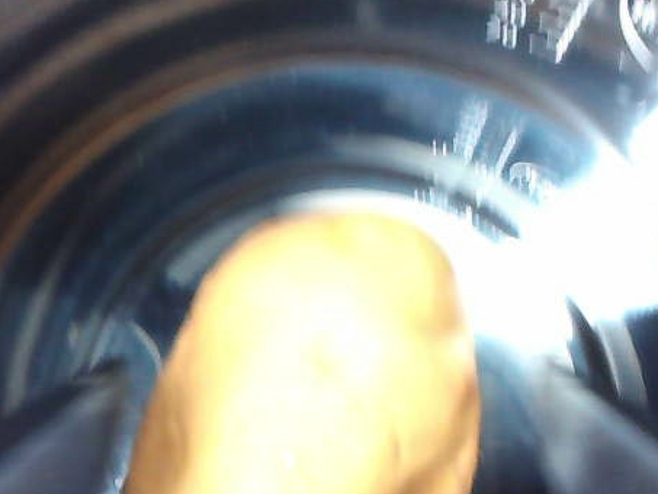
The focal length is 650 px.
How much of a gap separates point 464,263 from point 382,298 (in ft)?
0.306

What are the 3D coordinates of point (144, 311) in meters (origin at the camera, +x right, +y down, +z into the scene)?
(-0.051, 0.018, 0.180)

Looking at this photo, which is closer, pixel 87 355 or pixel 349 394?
pixel 349 394

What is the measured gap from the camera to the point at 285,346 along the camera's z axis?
9.5 centimetres

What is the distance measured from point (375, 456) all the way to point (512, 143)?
100mm

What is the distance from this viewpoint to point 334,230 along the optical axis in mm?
104

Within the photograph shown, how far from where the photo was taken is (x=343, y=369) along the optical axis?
0.094 metres

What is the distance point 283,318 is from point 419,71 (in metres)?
0.085

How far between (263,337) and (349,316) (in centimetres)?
1.3

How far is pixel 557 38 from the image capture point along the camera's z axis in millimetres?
133

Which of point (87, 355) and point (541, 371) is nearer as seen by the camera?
point (541, 371)

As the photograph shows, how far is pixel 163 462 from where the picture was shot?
0.101 meters

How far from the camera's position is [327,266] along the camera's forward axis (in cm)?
10.0

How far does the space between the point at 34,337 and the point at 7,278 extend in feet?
0.057

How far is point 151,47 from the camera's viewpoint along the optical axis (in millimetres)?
141

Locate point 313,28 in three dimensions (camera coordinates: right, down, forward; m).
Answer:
(-0.004, -0.049, 0.147)

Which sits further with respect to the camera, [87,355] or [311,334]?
[87,355]

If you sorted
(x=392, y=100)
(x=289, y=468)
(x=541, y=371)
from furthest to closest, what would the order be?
1. (x=392, y=100)
2. (x=541, y=371)
3. (x=289, y=468)

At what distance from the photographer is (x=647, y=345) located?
158 mm

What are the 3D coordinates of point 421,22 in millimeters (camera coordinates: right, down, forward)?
(20, -49, 143)

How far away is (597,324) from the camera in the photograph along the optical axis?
0.170 metres

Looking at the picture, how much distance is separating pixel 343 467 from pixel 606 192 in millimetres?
104

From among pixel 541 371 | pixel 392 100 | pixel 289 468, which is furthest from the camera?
pixel 392 100
